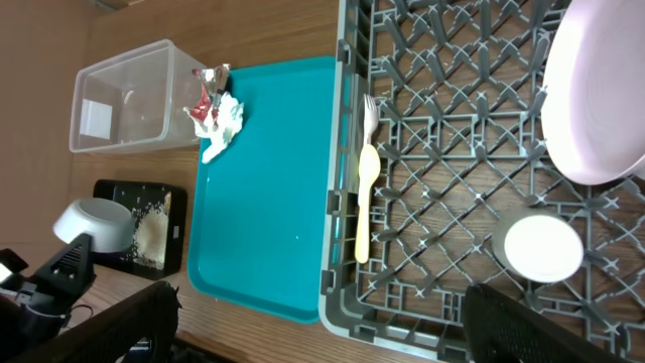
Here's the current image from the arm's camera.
What two moves in the plane at right angles to the fingers would put the TCP in line with the grey rack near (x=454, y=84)? Roughly is fine. Spell it out.
=> seventeen centimetres right; one centimetre up
I need the distance between the fingertips and the yellow spoon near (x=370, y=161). Roughly is fine. Spell it out.
=> thirty-four centimetres
gripper pushed 10 centimetres where it points... still short of the grey rack?
=> yes
